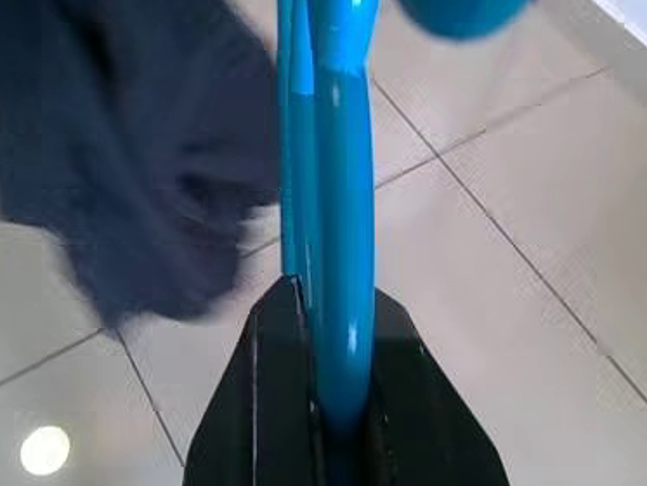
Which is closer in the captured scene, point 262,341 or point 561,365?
point 262,341

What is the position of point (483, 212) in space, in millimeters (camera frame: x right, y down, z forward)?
(237, -46, 1076)

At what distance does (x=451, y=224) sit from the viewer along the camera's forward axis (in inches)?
41.79

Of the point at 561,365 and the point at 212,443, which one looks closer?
the point at 212,443

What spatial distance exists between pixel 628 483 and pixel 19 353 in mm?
800

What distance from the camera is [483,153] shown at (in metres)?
1.12

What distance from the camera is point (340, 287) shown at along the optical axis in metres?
0.07

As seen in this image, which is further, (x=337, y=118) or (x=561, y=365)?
(x=561, y=365)

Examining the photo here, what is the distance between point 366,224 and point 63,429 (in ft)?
3.02

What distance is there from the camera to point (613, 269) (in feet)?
3.39

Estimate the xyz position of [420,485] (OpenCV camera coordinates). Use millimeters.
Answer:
(9, 23, 69)

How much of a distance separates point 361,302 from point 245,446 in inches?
0.71

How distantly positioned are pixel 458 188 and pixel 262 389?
104.8 cm

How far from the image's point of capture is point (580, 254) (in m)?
1.04

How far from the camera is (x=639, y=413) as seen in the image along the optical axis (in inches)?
37.09

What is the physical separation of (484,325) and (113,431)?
20.22 inches

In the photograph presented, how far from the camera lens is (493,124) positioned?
1.16 meters

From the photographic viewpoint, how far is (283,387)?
7.2 centimetres

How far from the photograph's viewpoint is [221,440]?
0.239ft

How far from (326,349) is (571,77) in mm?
1248

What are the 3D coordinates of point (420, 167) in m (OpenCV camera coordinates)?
(0.150, -0.118, 1.109)
